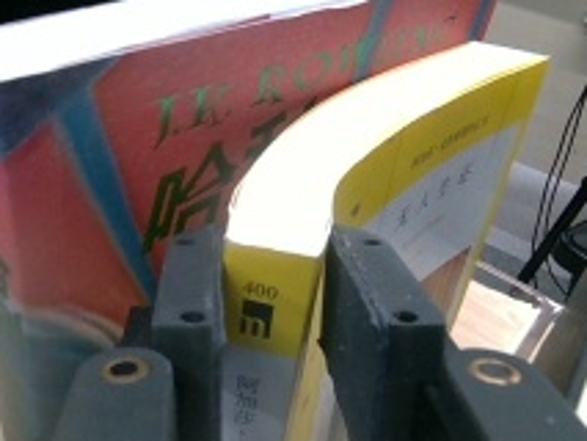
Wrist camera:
- what is distance of the red book at (x=89, y=144) to the camera
Use cm. Answer in JSON.
- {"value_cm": 9}
- what is distance of the surface at (x=144, y=282) to the camera
Use cm. Answer in JSON.
- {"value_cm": 10}
- what is distance of the surface at (x=163, y=370) to the camera
Use cm. Answer in JSON.
- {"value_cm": 7}
- what is distance of the surface at (x=172, y=183) to the camera
Use cm. Answer in JSON.
- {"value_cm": 10}
- what is distance of the surface at (x=23, y=150) to the camera
Use cm. Answer in JSON.
- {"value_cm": 8}
